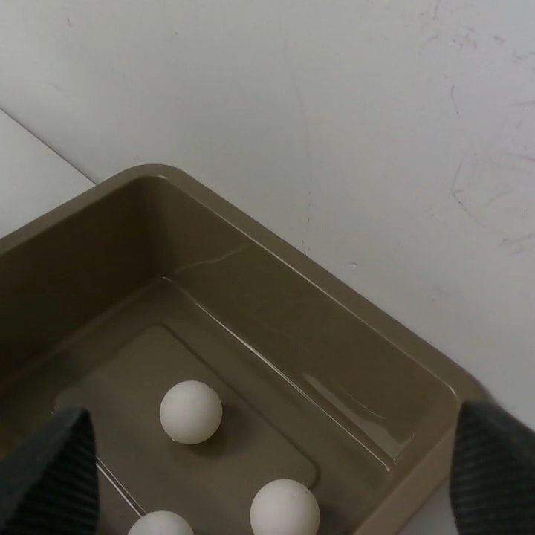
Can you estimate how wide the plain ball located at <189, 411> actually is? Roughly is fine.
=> 4 centimetres
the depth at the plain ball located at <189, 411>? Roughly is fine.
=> 42 centimetres
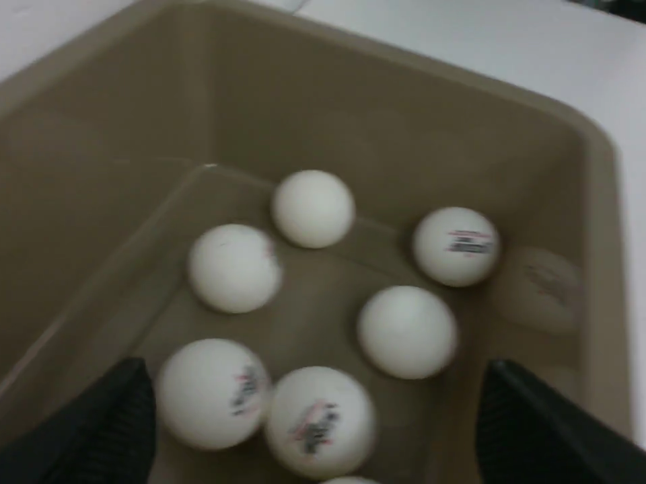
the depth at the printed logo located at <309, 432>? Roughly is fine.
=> 22 centimetres
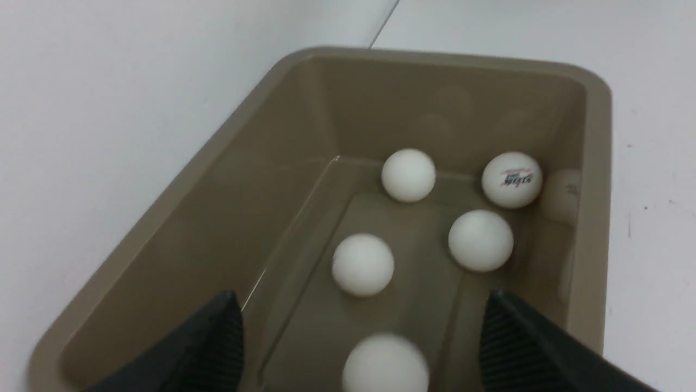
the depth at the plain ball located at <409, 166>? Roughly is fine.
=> 35 centimetres
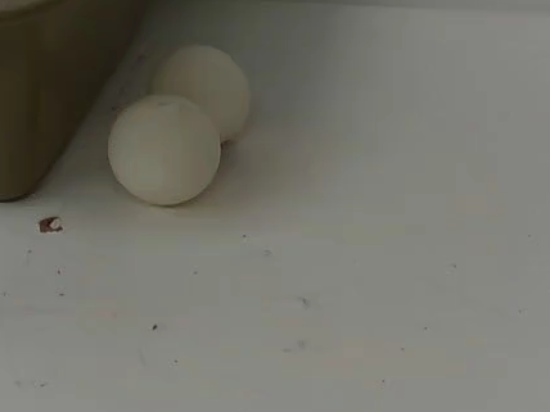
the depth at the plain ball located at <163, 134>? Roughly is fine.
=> 41 centimetres
